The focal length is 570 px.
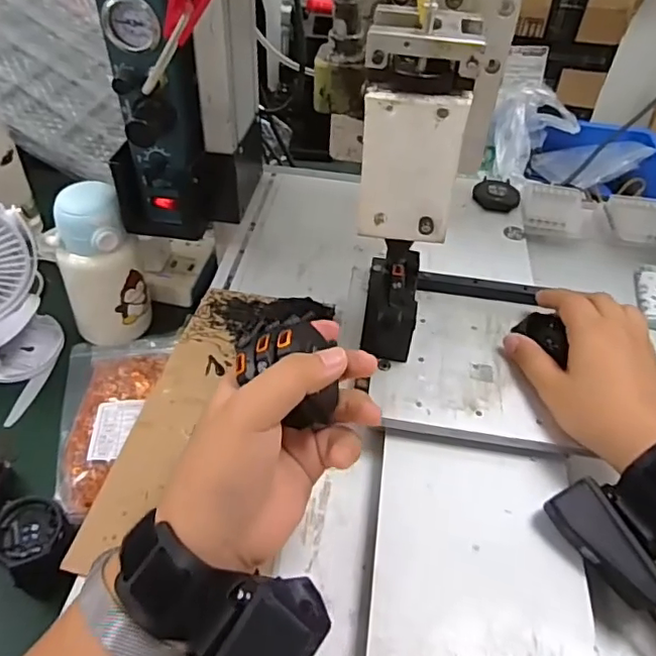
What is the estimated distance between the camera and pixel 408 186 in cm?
31.6

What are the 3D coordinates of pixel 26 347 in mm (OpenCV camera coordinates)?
(-332, 18, 635)

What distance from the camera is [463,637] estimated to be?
311mm

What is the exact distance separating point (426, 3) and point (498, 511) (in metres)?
0.29

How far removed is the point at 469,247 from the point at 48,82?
50.7cm

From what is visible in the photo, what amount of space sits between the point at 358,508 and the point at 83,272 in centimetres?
38.4

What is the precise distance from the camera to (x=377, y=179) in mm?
317

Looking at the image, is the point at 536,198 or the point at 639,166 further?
the point at 639,166

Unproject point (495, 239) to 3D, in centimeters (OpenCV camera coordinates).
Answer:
(16.2, -8.8, 54.3)

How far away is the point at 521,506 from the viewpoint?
36.0 centimetres

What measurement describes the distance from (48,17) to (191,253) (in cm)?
34.4

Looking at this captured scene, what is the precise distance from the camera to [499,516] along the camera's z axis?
14.00 inches

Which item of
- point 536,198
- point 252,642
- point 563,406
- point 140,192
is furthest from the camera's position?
point 536,198

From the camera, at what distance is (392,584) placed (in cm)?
32.8

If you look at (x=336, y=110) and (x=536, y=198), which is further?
(x=536, y=198)

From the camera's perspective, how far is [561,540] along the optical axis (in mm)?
345

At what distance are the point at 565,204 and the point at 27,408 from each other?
0.60 metres

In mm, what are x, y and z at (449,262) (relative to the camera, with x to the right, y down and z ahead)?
(113, -63, 521)

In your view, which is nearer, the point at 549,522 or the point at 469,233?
the point at 549,522

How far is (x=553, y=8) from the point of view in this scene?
77.6 centimetres

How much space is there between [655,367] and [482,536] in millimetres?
155

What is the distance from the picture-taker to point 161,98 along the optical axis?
471 mm

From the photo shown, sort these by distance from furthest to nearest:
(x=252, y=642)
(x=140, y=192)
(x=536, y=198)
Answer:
1. (x=536, y=198)
2. (x=140, y=192)
3. (x=252, y=642)
